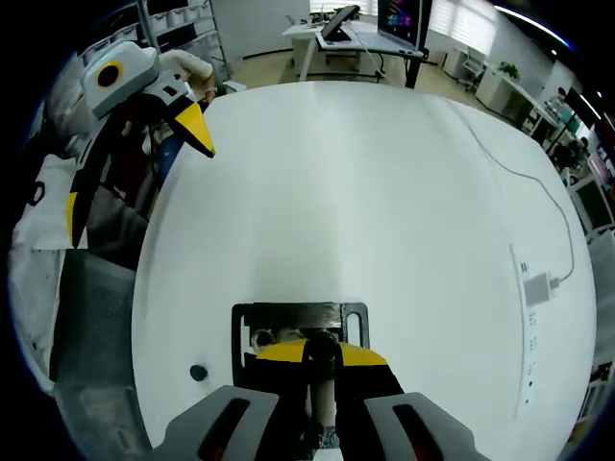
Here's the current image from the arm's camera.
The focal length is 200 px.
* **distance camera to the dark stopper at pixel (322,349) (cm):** 11
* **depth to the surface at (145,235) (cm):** 23
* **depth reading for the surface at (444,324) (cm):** 18
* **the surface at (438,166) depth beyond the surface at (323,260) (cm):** 5
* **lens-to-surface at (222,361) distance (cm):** 17
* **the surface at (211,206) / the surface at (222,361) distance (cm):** 19
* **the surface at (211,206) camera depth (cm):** 25
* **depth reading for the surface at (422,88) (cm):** 175
